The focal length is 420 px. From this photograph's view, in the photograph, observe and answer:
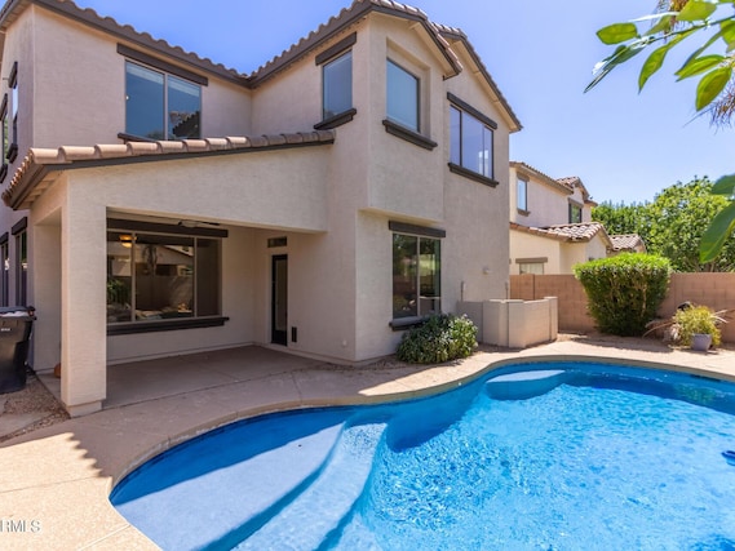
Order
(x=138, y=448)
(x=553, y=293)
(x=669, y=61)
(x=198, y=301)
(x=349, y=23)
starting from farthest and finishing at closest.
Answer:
1. (x=553, y=293)
2. (x=198, y=301)
3. (x=349, y=23)
4. (x=138, y=448)
5. (x=669, y=61)

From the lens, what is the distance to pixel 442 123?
11.7 m

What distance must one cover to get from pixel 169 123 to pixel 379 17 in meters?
5.79

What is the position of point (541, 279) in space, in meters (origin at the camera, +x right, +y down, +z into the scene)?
(6.98, 0.15, 16.74)

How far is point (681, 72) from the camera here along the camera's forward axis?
992mm

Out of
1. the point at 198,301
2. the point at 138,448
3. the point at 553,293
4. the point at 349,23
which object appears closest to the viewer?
the point at 138,448

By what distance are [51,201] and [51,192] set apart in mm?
173

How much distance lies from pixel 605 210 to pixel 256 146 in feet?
122

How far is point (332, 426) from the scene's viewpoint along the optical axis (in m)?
6.71

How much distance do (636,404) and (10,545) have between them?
32.4 feet

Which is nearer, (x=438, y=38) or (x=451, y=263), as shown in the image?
(x=438, y=38)

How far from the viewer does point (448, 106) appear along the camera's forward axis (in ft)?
41.3

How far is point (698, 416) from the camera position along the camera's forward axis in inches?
311

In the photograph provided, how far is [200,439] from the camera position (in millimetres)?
6044

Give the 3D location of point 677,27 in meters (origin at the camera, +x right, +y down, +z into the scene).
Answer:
(0.81, -0.65, 1.09)

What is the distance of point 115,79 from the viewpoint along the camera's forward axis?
31.8ft

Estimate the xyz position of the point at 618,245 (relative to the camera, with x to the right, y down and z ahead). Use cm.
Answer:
(1527, -182, 2551)

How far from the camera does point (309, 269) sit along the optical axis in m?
10.7

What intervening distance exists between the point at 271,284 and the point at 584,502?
362 inches

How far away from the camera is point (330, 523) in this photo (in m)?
4.40

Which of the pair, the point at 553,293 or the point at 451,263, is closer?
the point at 451,263

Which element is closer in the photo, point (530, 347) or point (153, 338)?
point (153, 338)

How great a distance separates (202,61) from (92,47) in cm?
253
